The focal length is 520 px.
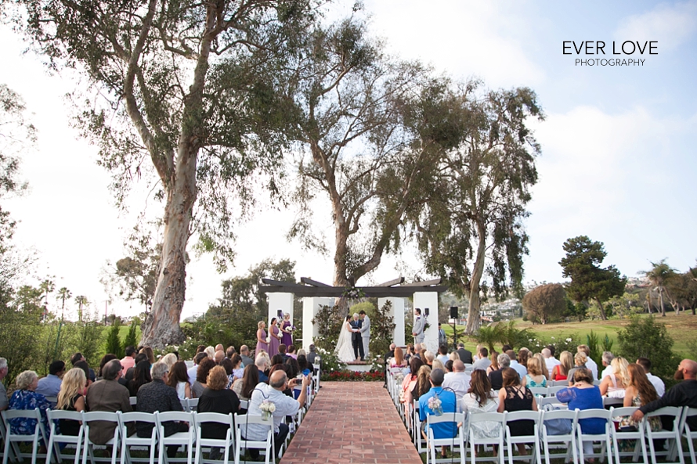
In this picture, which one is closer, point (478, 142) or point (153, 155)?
point (153, 155)

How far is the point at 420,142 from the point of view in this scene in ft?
76.3

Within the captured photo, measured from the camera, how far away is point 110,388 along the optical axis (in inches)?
218

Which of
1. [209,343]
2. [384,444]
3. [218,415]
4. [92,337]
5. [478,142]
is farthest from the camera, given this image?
[478,142]

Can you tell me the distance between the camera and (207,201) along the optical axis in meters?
16.0

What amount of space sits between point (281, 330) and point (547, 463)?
11.2 meters

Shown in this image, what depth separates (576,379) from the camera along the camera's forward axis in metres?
5.72

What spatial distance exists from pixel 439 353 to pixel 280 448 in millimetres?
4254

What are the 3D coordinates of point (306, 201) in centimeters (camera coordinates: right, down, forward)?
(-193, -141, 2414)

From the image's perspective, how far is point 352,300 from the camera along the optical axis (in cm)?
2000

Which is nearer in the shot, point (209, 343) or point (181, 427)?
point (181, 427)

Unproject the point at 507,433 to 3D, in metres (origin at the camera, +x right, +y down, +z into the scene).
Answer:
(1.53, 1.94, 5.05)

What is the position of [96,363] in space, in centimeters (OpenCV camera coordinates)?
(-669, 349, 1392)

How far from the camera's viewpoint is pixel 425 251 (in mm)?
26734

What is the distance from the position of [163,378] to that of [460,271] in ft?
83.6

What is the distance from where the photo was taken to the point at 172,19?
14602 mm

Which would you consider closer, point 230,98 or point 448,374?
point 448,374

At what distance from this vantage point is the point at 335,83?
23016 mm

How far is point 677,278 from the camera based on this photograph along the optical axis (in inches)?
1510

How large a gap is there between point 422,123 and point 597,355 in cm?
1314

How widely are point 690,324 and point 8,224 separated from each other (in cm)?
3131

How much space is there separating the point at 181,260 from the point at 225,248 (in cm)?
177

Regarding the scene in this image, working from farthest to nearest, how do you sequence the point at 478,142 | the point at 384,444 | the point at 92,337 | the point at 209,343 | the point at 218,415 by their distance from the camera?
the point at 478,142, the point at 209,343, the point at 92,337, the point at 384,444, the point at 218,415
